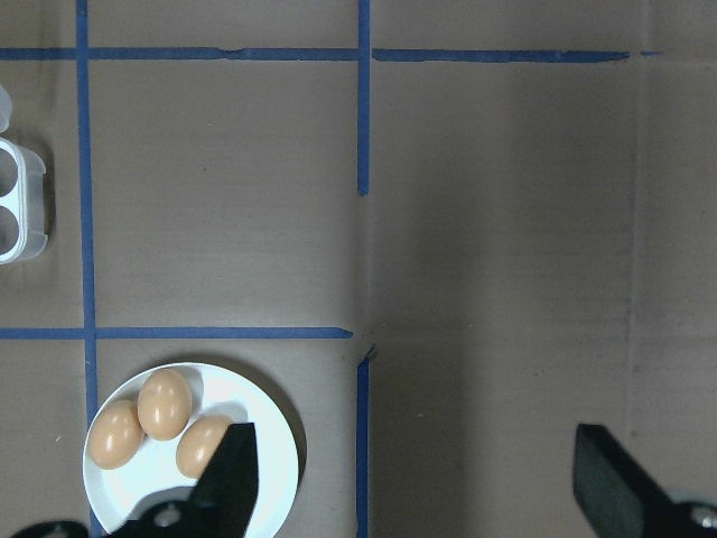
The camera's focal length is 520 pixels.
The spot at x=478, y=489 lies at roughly 18in from the camera.
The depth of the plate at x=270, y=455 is 18in.
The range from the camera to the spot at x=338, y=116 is 18in.
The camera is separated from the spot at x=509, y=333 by 18in.
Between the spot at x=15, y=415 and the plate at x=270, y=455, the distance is 9in.
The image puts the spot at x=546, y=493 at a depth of 18in.
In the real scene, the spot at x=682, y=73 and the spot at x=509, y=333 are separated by 11in, point to point.
